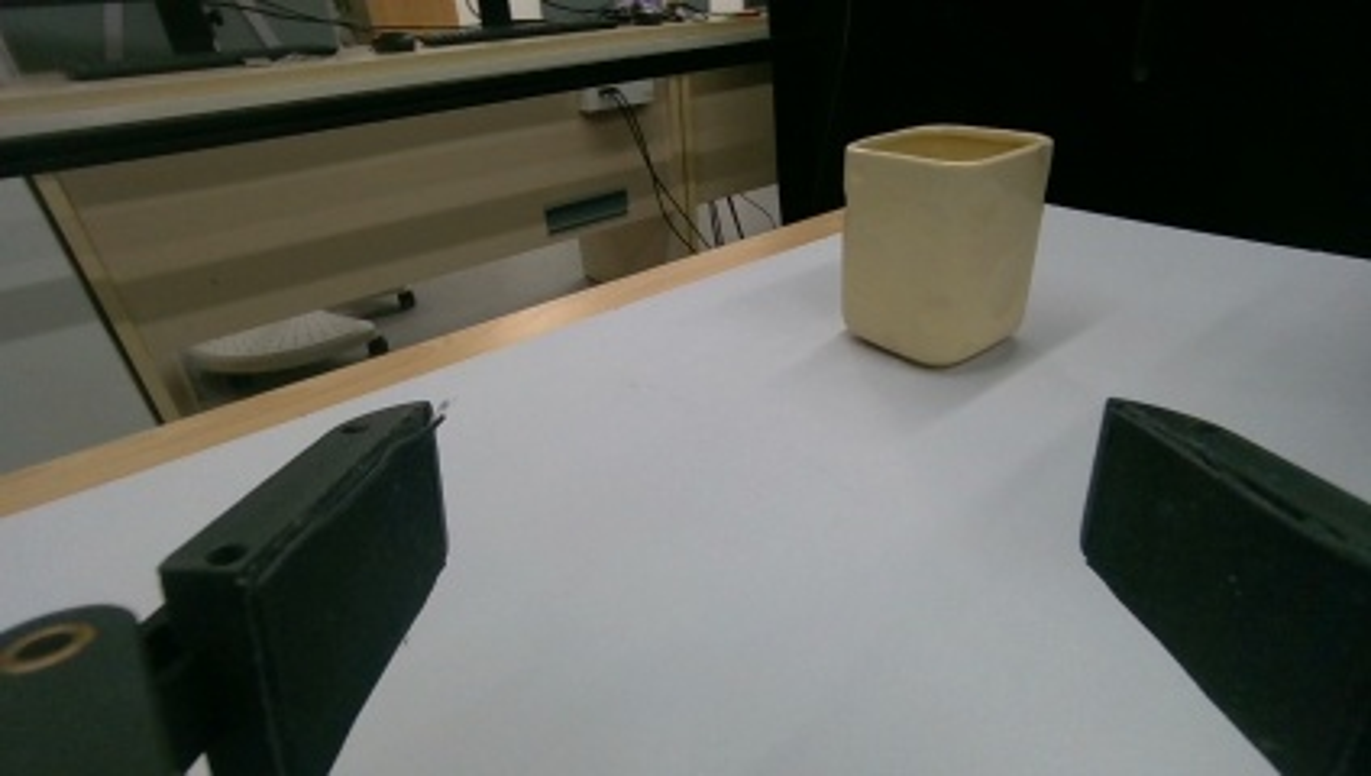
Q1. teleop here, will the cream square cup fit between the pads at 20 centimeters open? Return a boolean.
A1. true

Q2. Depth reading at the cream square cup (centimetres)? Tell me briefly.
A2. 32.2 centimeters from the camera.

